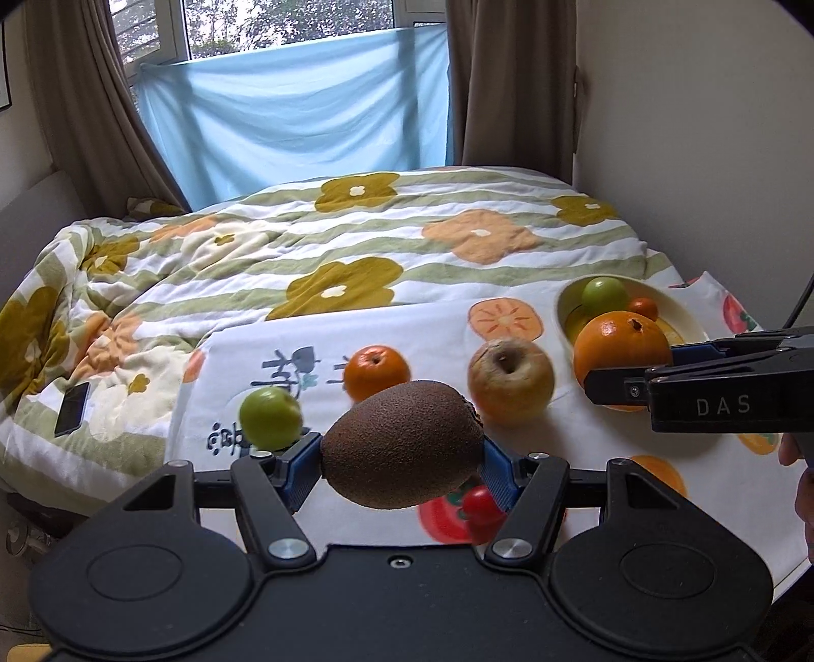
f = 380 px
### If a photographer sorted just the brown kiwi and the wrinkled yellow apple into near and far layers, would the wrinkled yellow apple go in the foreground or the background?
the background

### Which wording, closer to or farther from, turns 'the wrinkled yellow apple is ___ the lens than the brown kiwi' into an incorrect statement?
closer to

